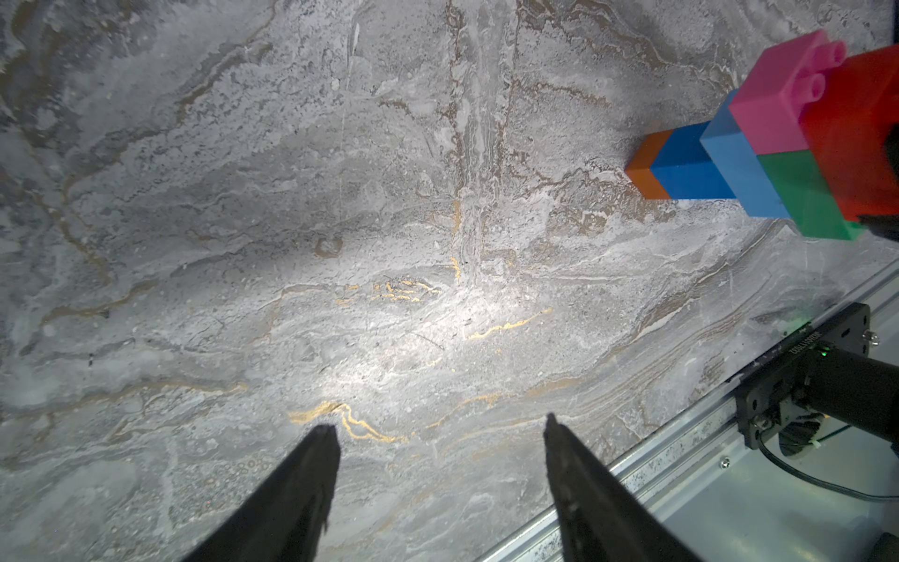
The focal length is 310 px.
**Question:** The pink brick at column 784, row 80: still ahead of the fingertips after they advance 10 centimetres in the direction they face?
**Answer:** no

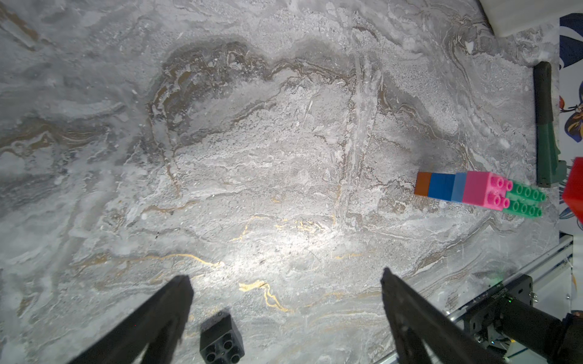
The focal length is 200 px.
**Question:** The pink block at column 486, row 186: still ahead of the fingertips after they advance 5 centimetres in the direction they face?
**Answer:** yes

